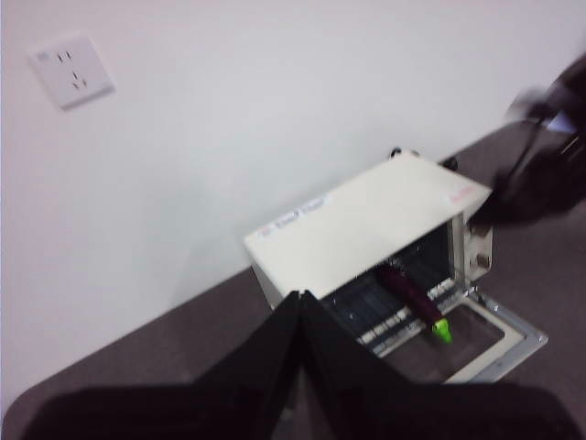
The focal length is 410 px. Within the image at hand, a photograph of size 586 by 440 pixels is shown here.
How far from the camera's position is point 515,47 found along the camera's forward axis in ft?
3.449

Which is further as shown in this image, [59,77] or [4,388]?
[4,388]

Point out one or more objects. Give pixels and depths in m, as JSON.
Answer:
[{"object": "oven", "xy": [357, 225], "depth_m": 0.660}]

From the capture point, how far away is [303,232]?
68.2 centimetres

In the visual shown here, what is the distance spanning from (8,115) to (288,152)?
0.488 m

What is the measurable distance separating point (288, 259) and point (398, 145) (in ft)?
1.714

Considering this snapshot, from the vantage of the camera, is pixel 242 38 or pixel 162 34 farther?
pixel 242 38

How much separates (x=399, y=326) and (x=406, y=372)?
7.3 cm

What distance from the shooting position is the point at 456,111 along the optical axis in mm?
1059

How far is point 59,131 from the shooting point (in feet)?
2.177

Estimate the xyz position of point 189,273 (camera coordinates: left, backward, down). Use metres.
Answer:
(0.241, -0.912, 0.116)

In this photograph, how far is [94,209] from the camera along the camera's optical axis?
74.9 centimetres

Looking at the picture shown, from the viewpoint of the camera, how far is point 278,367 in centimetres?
8.5

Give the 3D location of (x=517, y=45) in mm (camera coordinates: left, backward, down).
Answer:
(-549, -1053, -442)

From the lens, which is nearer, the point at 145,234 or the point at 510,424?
the point at 510,424

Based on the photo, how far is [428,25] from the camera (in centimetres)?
90.1

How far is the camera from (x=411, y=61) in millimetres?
924

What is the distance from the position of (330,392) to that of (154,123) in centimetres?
72.8
